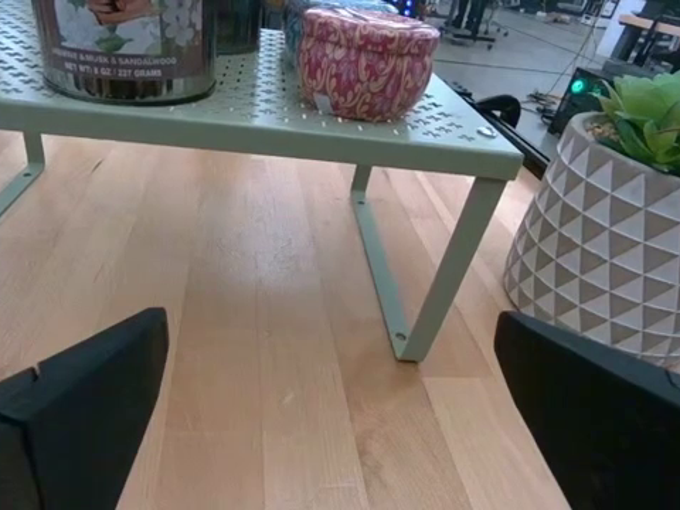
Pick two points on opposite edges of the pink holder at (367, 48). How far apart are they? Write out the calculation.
Actual size ≈ 5.7 cm
Opposite edges: (300, 54), (430, 75)
Size in the image = sqrt((430 - 300)^2 + (75 - 54)^2) = 132 px
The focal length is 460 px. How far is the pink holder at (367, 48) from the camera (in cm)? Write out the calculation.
Distance = focal length * actual size / size in the image = 460 * 5.7 / 132 = 19.9 cm
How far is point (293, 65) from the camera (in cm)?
26.7
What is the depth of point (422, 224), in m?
0.410
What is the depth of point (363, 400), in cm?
24.7
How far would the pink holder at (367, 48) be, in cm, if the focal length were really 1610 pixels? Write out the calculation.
Distance = focal length * actual size / size in the image = 1610 * 5.7 / 132 = 69.5 cm
